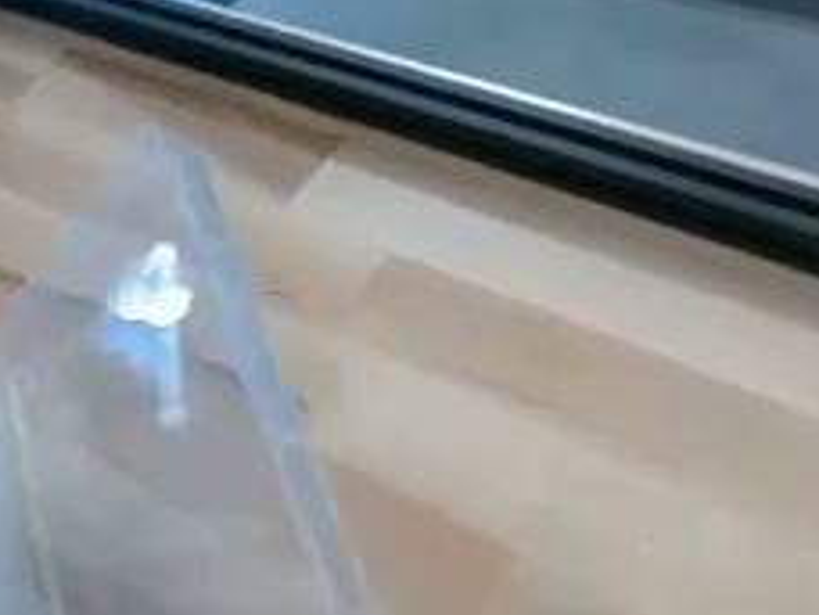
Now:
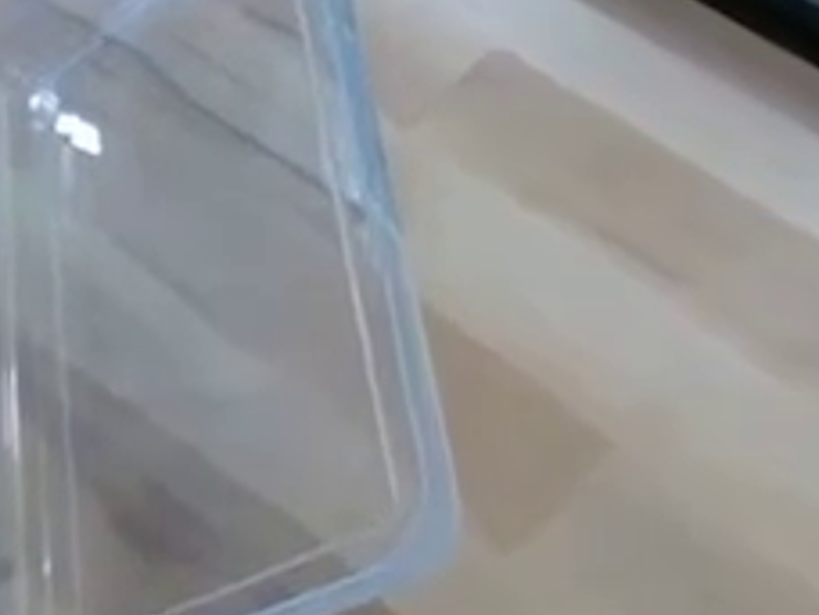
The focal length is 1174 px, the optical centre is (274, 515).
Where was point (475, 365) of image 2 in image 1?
[405, 513]
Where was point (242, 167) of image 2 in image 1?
[206, 390]
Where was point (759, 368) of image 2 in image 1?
[634, 474]
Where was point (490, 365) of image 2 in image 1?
[416, 511]
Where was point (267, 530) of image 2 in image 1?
out of view
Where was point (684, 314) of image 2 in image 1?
[567, 441]
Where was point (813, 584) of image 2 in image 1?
out of view
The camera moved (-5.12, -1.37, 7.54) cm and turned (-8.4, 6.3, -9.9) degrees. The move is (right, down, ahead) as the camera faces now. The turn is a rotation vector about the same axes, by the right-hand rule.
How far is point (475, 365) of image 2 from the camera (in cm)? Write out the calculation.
In image 1: (405, 513)
Lens distortion: small
Without the rotation = (405, 513) rotated by (8.4, -6.3, 9.9) degrees = (290, 352)
Shift in x = 290 - 475 = -185 px
Pixels from centre = 290 - 274 = 16 px
Depth = (focal length * move right - pixels from centre * move ahead) / shift = (1174 * (-5.12) - 16 * 7.54) / (-185) = (-6010.88 - 120.64) / (-185) = -6131.52 / (-185) = 33.1 cm
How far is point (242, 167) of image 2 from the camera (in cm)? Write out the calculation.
In image 1: (206, 390)
Lens distortion: small
Without the rotation = (206, 390) rotated by (8.4, -6.3, 9.9) degrees = (111, 188)
Shift in x = 111 - 242 = -131 px
Pixels from centre = 111 - 274 = -163 px
Depth = (focal length * move right - pixels from centre * move ahead) / shift = (1174 * (-5.12) - (-163) * 7.54) / (-131) = (-6010.88 - (-1229.02)) / (-131) = -4781.86 / (-131) = 36.5 cm
